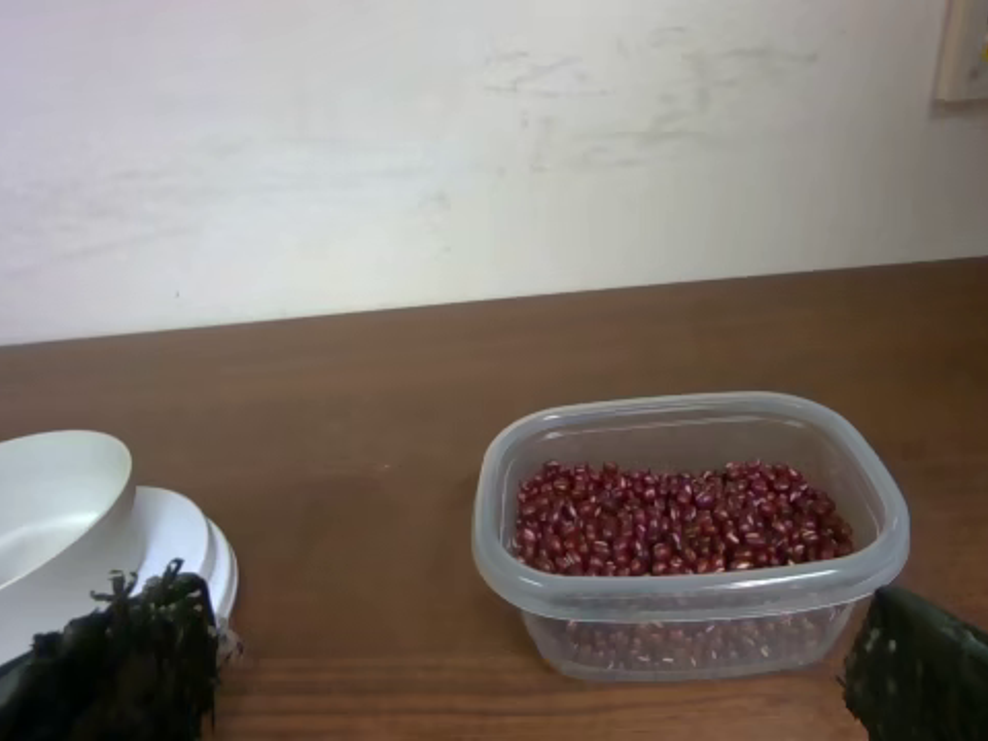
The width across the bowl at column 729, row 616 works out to 15.3 cm.
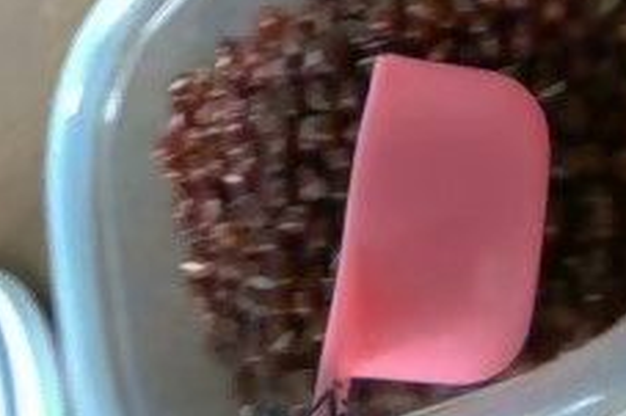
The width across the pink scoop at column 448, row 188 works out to 2.5 cm.
